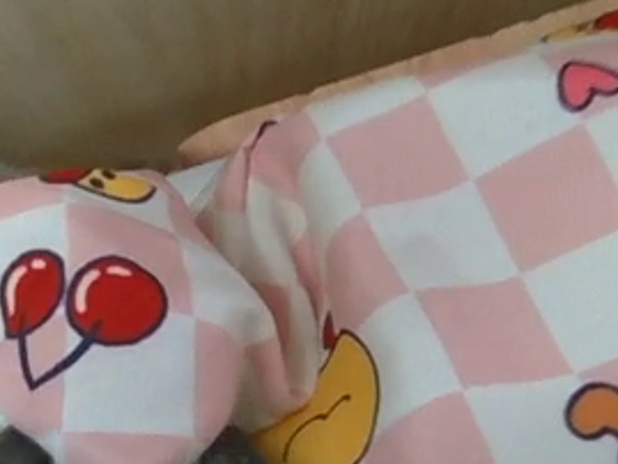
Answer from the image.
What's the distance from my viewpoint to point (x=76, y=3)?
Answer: The depth is 0.149 m.
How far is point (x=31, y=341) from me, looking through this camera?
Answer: 0.121 m, roughly.
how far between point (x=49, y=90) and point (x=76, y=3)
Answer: Roughly 0.025 m in a straight line.
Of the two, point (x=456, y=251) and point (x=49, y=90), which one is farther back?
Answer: It's point (x=49, y=90).
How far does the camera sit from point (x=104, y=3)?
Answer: About 0.151 m.
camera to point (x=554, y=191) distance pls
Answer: Point (x=554, y=191) sits about 0.135 m away.
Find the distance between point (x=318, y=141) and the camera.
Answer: 0.146 m, roughly.
